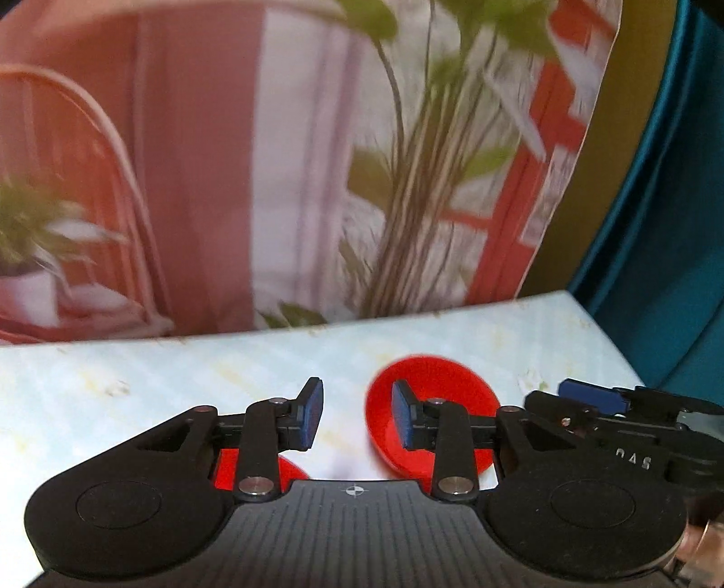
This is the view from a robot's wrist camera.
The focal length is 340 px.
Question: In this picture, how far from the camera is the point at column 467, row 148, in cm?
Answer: 32.0

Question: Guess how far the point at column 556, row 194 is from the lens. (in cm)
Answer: 38.6

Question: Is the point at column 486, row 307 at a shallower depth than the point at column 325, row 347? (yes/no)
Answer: No.

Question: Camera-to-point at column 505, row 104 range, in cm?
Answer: 29.0

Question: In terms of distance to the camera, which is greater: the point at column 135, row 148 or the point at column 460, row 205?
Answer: point at column 460, row 205

